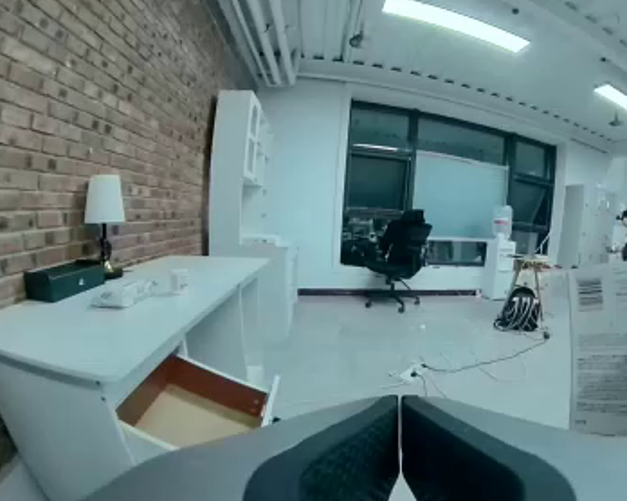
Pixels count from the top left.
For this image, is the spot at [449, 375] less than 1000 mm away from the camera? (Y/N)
N.
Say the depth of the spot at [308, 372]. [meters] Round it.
1.79 m from the camera.
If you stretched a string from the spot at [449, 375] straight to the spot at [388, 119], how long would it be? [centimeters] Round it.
350 cm or so.
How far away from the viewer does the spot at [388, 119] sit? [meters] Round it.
It's about 3.68 m away.
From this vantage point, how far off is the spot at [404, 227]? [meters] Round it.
I'd say 3.34 m.
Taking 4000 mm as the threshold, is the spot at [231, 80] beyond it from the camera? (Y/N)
N.
